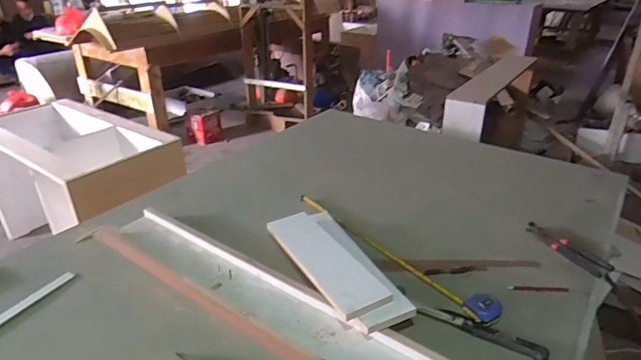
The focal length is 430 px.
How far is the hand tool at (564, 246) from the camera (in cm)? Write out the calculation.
Opposite edges: (527, 226), (608, 272)
Real size across the line of sight ≈ 23.8 cm
Apparent size = √((608 - 527)² + (272 - 226)²) = 93 px
Distance from the camera = focal length × real size / apparent size = 430 × 23.8 / 93 = 110.0 cm
